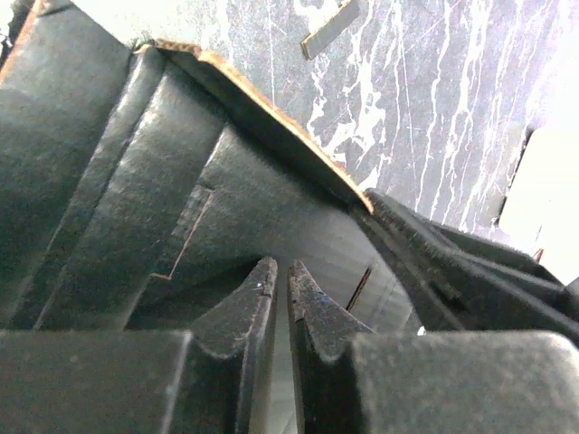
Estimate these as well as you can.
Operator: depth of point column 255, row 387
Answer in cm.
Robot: 8.0
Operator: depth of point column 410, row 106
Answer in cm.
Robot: 19.4
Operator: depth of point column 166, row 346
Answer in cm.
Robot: 3.4
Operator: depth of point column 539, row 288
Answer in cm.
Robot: 13.9
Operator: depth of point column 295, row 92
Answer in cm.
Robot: 13.5
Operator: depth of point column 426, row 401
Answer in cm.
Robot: 3.0
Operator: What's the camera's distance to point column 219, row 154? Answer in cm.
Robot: 11.8
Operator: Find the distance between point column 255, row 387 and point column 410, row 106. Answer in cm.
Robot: 15.9
